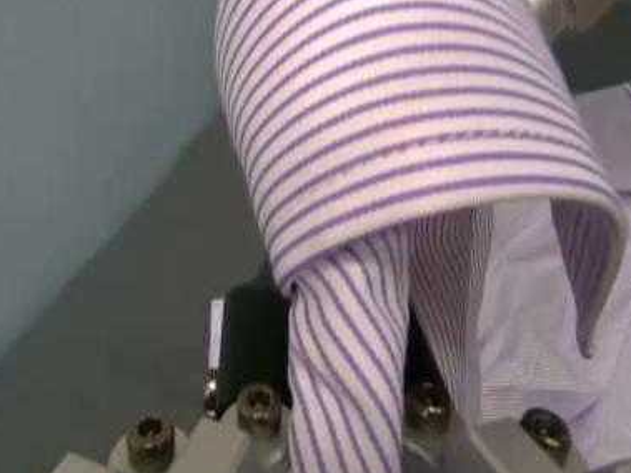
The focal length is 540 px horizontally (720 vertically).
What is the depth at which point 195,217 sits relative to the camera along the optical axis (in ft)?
2.026

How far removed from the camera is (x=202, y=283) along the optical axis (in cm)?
55.7

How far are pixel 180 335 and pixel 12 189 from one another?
0.206 m

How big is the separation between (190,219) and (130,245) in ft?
0.238

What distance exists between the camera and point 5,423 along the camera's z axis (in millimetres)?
480

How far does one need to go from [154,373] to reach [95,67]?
25.6cm

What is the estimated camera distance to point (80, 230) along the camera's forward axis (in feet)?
1.966

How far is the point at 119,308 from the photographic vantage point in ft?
1.800

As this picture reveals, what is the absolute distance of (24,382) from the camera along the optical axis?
0.506 m

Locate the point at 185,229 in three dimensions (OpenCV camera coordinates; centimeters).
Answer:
(-15.0, -0.6, 60.9)

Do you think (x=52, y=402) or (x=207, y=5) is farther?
(x=207, y=5)

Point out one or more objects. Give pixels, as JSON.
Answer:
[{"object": "collar", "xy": [390, 77]}]

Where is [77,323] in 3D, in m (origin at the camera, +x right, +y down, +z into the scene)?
(-0.252, 0.069, 0.543)

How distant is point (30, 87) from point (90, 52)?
0.072 metres

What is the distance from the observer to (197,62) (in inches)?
26.98

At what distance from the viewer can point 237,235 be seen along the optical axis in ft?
1.947
